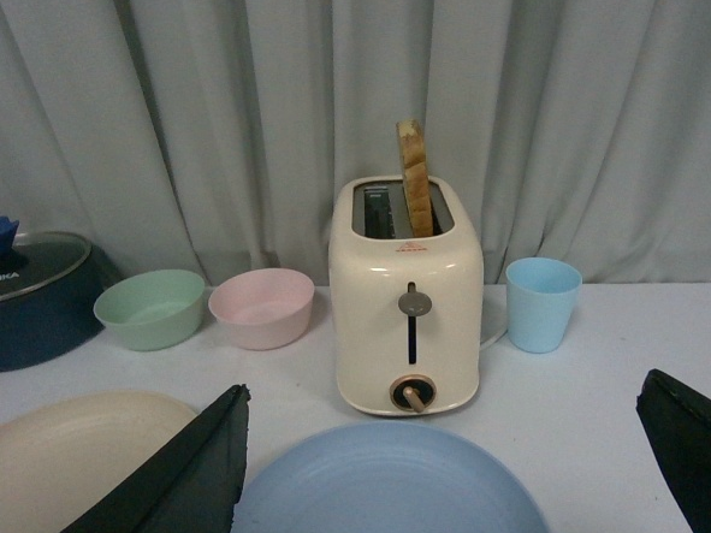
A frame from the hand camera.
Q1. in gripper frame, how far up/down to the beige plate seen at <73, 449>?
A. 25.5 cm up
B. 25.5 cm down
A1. B

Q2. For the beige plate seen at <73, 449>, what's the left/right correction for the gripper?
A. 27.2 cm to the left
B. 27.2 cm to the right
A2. A

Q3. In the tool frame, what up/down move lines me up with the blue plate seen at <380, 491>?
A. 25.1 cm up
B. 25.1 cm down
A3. B

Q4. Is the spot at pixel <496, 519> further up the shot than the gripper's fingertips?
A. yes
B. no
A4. B

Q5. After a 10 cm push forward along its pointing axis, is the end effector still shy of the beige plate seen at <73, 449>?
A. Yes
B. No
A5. A

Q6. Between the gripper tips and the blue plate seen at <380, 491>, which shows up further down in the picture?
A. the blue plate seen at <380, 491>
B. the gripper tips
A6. A

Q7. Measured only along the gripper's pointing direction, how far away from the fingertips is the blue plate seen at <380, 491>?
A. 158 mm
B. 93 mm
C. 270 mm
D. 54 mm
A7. A

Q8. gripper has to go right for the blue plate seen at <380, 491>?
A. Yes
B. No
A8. B

